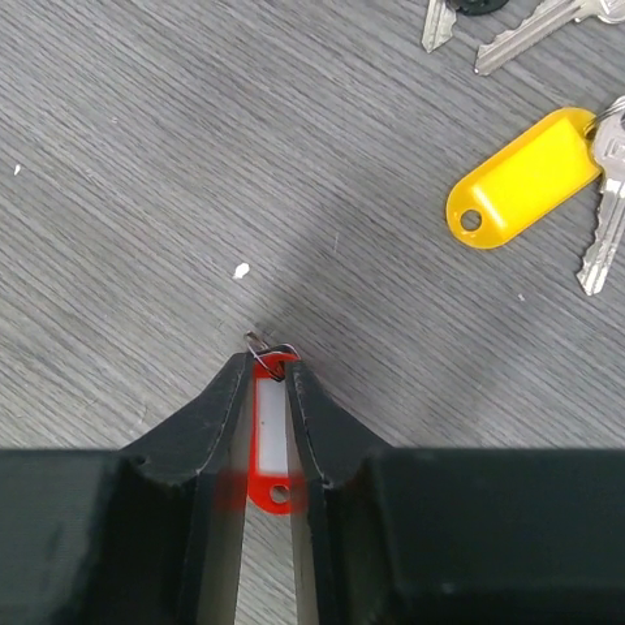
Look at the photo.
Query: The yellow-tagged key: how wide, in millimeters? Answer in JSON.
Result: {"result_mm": 21}
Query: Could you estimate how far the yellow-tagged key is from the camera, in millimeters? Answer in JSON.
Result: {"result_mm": 138}
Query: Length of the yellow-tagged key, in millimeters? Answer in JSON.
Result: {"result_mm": 43}
